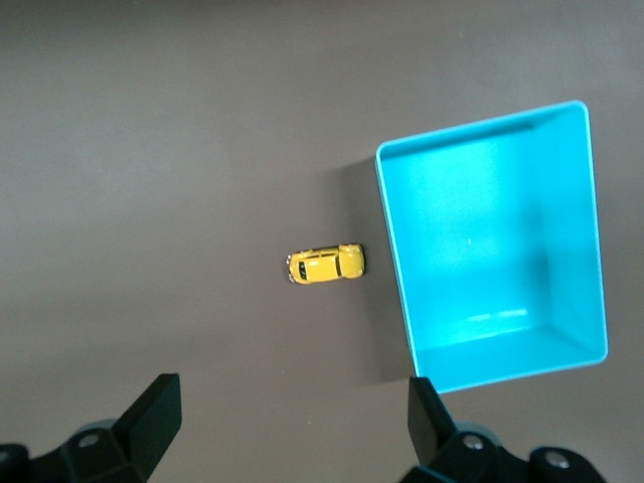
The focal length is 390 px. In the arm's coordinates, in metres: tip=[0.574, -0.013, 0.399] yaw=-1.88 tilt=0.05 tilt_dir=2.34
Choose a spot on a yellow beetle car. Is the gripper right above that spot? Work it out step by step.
Yellow beetle car: at (324, 265)
Where the gripper would land: (320, 241)
Offset right in the picture ~ 0.007 m
Offset up in the picture ~ -0.027 m
Picture right, in the arm's axes = (cos(yaw), sin(yaw)) = (cos(-1.88), sin(-1.88)) = (-0.304, -0.953)
Picture up, in the arm's axes = (-sin(yaw), cos(yaw)) = (0.953, -0.304)
Move = offset right * picture right + offset up * picture up = 0.007 * (-0.304, -0.953) + (-0.027) * (0.953, -0.304) = (-0.028, 0.002) m
Target = tip + move = (0.574, -0.013) + (-0.028, 0.002) = (0.546, -0.011) m
Distance to move = sqrt((-0.028)**2 + 0.002**2) = 0.028 m
Lined up (within 0.02 m)? 0.028 >= 0.02, so no
